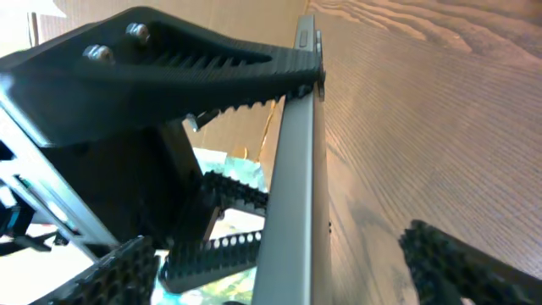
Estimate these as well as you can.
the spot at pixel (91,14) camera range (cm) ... 60
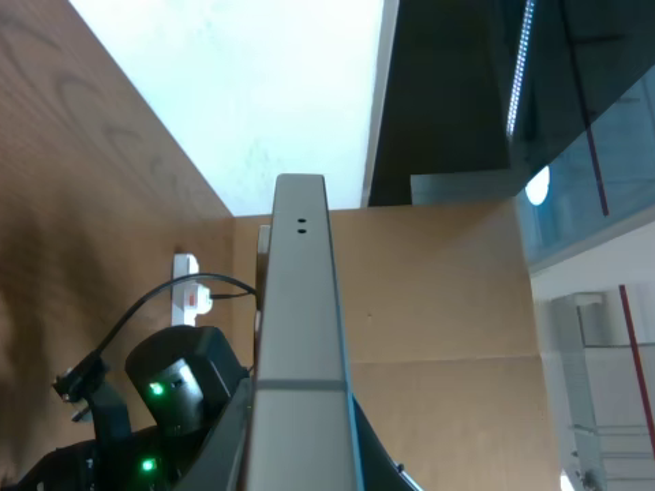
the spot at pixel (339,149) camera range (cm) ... 89
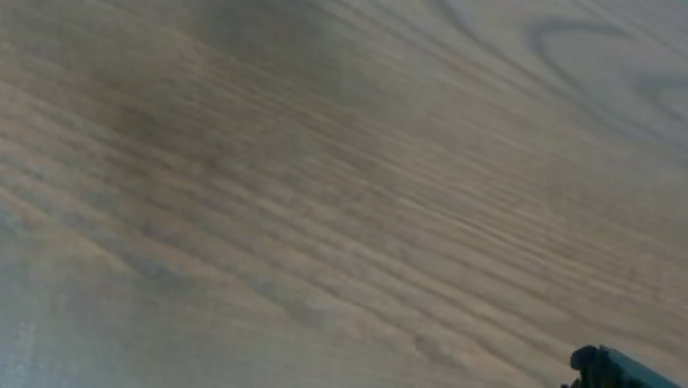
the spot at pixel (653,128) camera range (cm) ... 51
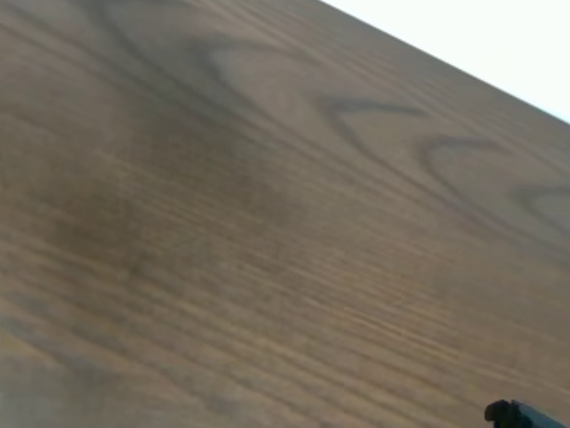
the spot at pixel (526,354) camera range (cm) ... 48
